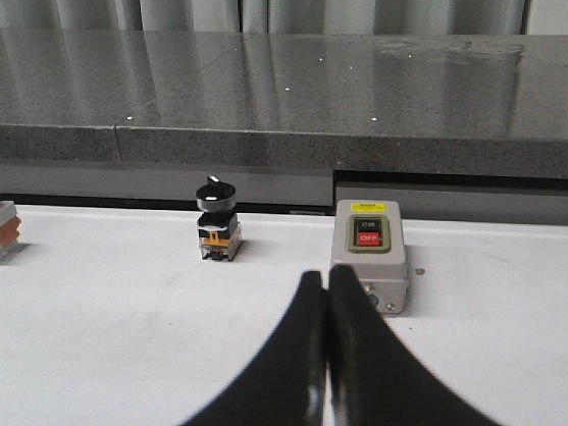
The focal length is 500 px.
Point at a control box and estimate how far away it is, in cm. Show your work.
Pixel: (369, 258)
Edges: (331, 257), (406, 257)
Span in the image = 406 - 331 = 75 px
Physical span ≈ 5.6 cm
Depth = focal length × physical span / span in the image = 500 × 5.6 / 75 = 37.3 cm
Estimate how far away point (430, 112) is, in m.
0.553
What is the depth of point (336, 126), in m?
0.511
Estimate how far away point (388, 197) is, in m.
0.525
